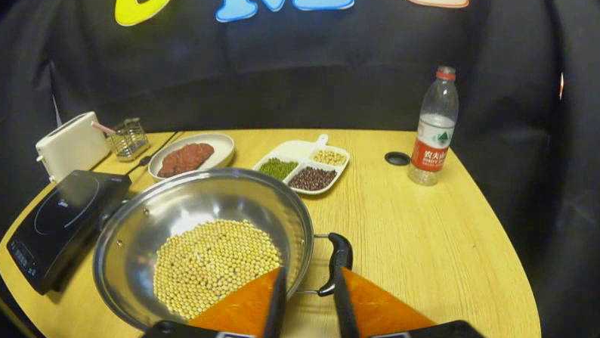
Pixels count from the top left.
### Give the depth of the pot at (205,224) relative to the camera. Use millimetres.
333 mm.

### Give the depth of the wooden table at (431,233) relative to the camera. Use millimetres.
298 mm.

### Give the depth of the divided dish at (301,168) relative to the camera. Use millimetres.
461 mm.

